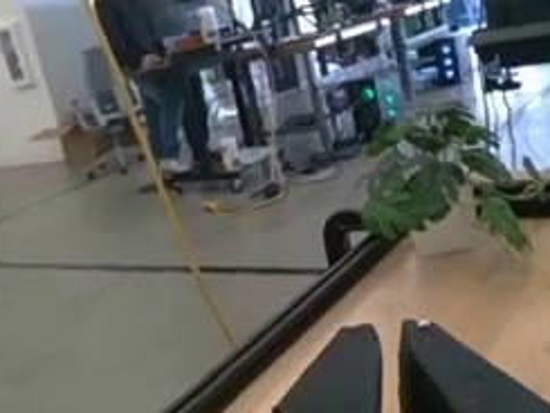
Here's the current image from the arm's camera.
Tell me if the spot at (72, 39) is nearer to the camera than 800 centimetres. Yes.
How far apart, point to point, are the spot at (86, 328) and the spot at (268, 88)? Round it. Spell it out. One hundred seventy-six centimetres.
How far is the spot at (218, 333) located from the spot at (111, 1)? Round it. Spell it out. Two hundred eleven centimetres.
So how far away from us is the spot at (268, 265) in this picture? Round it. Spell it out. Two hundred eighty centimetres.
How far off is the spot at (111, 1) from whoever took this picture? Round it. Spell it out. Three hundred seventy-five centimetres.
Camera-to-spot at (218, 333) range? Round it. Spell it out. Two hundred thirty-six centimetres.
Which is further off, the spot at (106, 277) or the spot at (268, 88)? The spot at (268, 88).
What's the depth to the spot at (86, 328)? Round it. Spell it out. Two hundred sixty-four centimetres.
